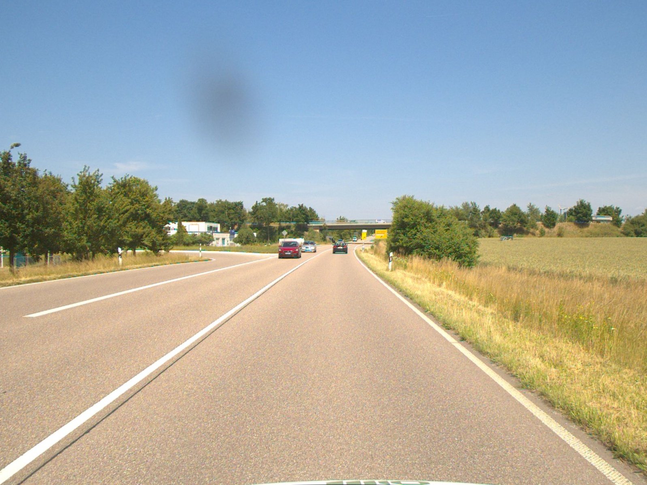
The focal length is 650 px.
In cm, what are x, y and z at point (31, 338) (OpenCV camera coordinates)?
(-445, 139, 1011)

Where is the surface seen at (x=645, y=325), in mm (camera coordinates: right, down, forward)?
(4881, 1198, 9759)

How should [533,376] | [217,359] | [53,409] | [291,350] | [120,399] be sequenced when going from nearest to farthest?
[53,409] < [120,399] < [533,376] < [217,359] < [291,350]

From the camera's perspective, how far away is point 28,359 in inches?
329

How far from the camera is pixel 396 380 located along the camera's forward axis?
7269 mm

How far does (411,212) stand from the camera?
178ft

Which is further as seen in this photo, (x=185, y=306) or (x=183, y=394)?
(x=185, y=306)

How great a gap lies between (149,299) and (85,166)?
28.4m

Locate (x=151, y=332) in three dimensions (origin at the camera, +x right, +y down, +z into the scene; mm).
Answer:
(-2821, 1401, 10792)

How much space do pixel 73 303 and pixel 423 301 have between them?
8231mm

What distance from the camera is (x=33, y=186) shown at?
32932 mm

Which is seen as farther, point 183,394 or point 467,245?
point 467,245

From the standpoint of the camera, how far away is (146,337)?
10155mm

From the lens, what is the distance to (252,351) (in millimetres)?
9054

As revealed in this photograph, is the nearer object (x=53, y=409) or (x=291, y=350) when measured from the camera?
(x=53, y=409)

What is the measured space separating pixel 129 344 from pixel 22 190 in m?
25.6

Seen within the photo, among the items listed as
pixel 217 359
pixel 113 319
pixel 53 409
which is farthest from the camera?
pixel 113 319

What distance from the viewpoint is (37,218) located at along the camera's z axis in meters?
31.4

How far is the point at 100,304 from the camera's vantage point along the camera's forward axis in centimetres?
1515

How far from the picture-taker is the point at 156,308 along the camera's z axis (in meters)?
14.4

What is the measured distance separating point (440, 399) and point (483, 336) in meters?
3.75

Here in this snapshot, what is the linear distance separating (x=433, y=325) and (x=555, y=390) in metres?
5.48

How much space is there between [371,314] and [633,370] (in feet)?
19.3
